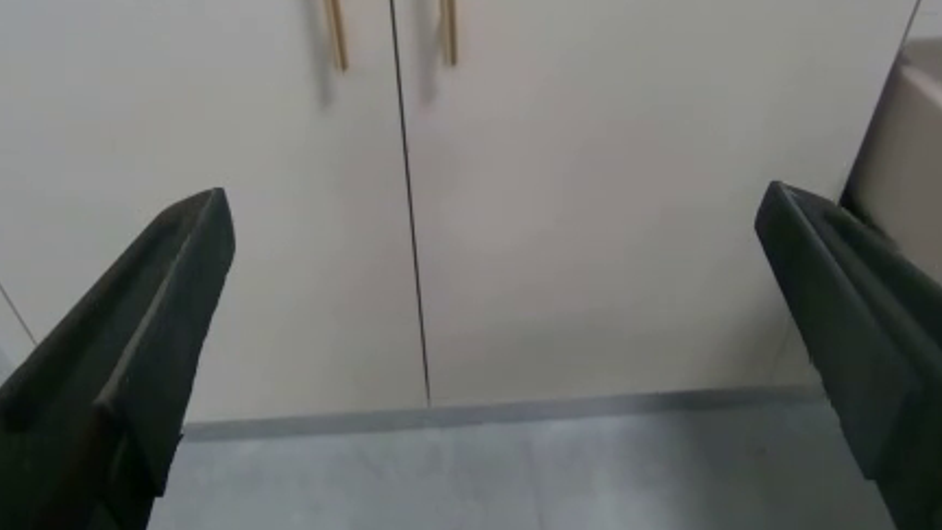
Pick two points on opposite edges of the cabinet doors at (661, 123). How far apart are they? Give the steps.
Real size ~ 40.7 cm
Endpoints: (406, 123), (866, 123)
Size in pixels = 866 - 406 = 460 px
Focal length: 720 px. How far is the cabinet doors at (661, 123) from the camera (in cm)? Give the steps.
Distance = focal length * real size / size in pixels = 720 * 40.7 / 460 = 63.7 cm
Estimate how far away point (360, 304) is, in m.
0.740
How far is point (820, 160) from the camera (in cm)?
64.9
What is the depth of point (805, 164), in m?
0.652
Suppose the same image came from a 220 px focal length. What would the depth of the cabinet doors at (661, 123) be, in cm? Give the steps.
Distance = focal length * real size / size in pixels = 220 * 40.7 / 460 = 19.5 cm
